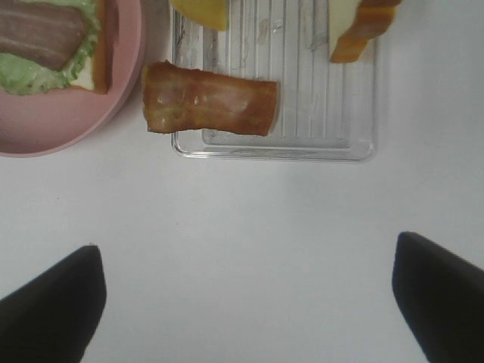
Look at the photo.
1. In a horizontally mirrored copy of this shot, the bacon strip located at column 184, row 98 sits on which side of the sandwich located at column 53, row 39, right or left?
left
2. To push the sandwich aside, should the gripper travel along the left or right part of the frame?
left
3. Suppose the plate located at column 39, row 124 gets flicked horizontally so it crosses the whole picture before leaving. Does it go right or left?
right
